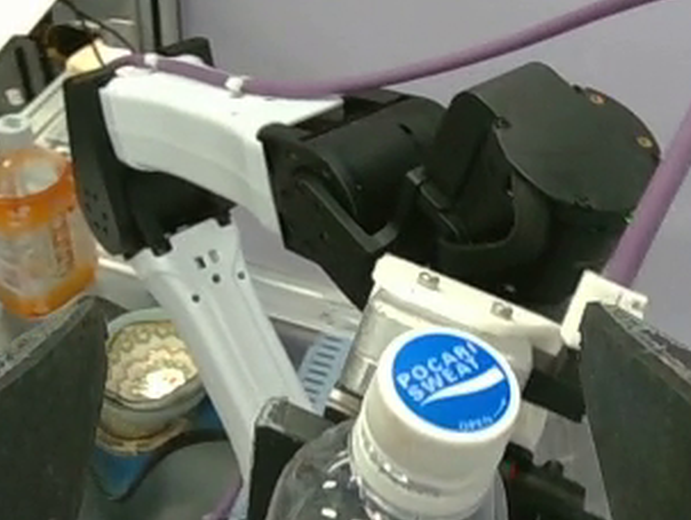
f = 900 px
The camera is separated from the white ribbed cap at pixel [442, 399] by 175mm.
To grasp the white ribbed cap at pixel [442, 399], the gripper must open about 28mm.
